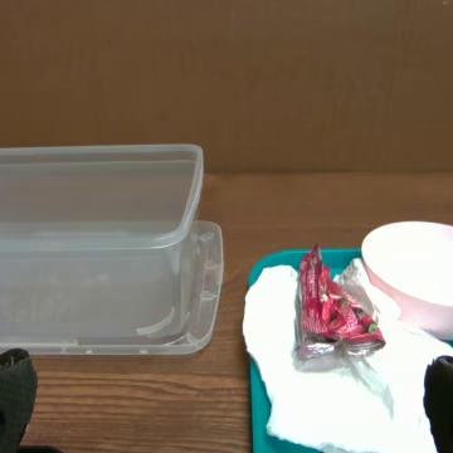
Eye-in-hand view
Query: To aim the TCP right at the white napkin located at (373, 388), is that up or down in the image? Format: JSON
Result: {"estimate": "down"}
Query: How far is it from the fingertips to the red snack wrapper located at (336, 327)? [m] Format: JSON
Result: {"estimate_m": 0.221}
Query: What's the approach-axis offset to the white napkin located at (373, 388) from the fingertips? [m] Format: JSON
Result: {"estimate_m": 0.122}
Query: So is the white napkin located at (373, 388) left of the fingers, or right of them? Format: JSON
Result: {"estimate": "right"}
